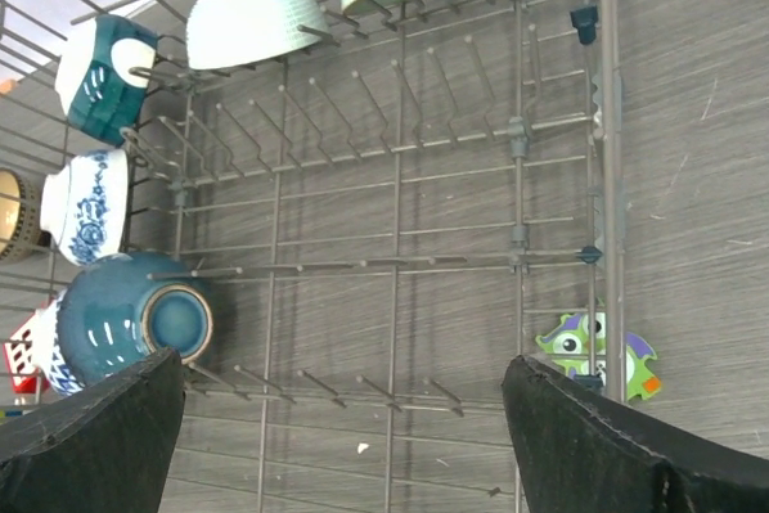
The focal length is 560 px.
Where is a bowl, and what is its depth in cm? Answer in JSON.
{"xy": [134, 311], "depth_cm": 39.3}
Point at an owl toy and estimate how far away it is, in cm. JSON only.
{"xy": [566, 343], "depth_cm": 35.6}
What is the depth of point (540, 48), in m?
0.407
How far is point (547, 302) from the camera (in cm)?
38.1
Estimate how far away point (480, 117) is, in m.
0.423
